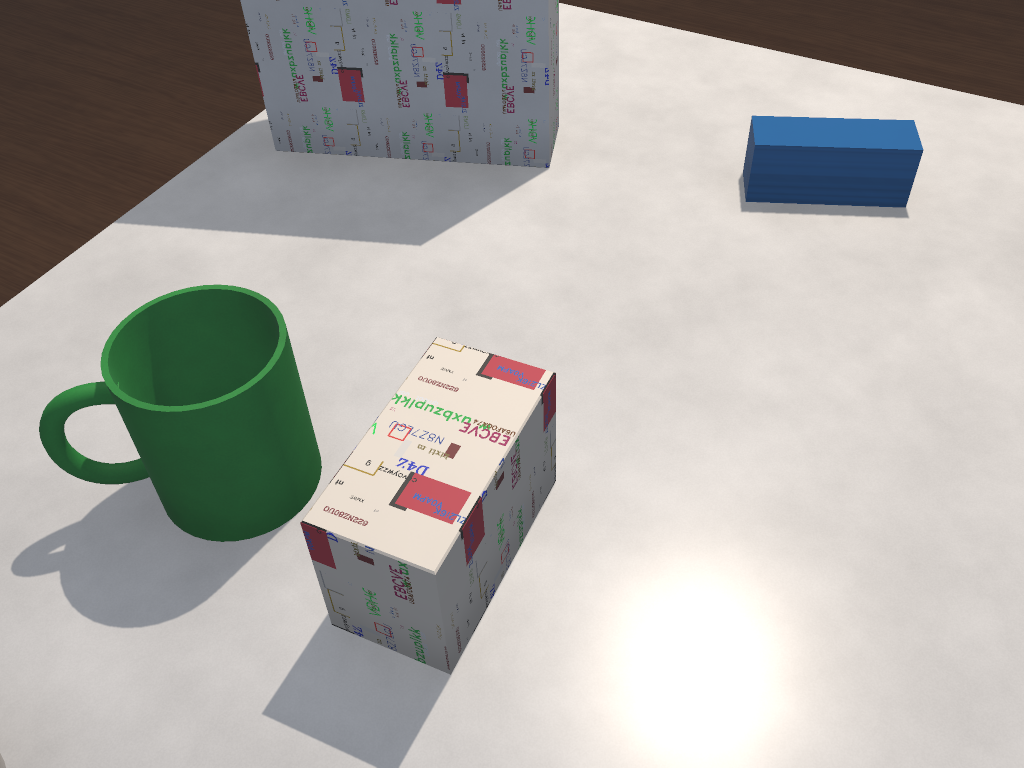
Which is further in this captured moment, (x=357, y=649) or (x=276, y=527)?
(x=276, y=527)

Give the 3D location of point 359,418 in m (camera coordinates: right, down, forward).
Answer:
(-0.078, 0.018, 0.512)

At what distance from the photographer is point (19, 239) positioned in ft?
5.789

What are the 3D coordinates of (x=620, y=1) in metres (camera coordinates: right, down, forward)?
(0.253, -0.893, 2.328)

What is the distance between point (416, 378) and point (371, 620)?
102 mm

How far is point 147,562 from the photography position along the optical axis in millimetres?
455

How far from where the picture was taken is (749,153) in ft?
2.046

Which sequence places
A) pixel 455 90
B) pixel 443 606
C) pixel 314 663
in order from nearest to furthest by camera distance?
pixel 443 606 → pixel 314 663 → pixel 455 90

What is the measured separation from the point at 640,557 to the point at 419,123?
343 mm

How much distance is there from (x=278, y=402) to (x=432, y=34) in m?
0.289

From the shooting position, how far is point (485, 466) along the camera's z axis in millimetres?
390

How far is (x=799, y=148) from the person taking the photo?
1.963 ft

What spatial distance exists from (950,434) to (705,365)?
0.409 feet

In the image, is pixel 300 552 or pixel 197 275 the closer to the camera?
pixel 300 552

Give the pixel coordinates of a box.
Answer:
[436, 502]

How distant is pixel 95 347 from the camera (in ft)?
1.822

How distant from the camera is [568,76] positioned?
0.744 m

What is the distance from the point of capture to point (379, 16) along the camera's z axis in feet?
1.977
